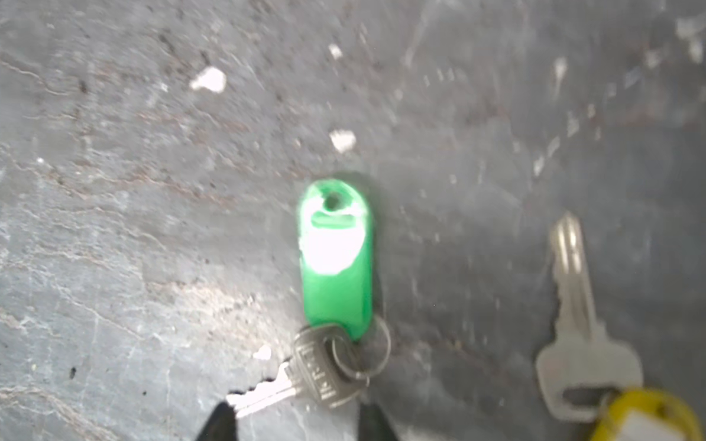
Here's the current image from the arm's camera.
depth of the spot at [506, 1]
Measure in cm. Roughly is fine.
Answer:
around 12cm
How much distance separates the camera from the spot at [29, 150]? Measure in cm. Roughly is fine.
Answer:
around 14cm
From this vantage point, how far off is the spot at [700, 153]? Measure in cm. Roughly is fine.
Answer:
around 12cm
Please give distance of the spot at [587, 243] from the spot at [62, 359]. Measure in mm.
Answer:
around 185mm
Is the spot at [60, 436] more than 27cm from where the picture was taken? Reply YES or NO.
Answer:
NO
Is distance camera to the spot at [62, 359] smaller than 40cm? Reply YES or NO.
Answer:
YES
